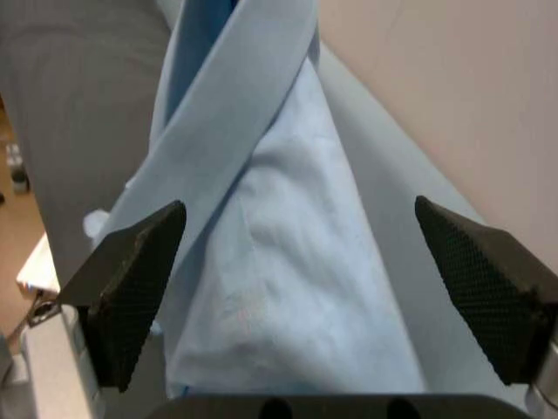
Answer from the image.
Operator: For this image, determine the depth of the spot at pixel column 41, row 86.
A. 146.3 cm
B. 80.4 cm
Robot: B. 80.4 cm
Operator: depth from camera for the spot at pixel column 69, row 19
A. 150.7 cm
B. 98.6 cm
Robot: B. 98.6 cm
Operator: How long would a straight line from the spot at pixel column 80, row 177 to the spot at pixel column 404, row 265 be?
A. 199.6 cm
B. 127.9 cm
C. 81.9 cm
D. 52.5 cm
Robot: C. 81.9 cm
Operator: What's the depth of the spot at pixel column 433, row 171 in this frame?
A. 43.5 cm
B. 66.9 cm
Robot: B. 66.9 cm
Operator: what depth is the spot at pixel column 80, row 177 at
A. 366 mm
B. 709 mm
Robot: B. 709 mm
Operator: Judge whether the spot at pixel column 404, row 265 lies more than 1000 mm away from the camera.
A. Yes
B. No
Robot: B. No
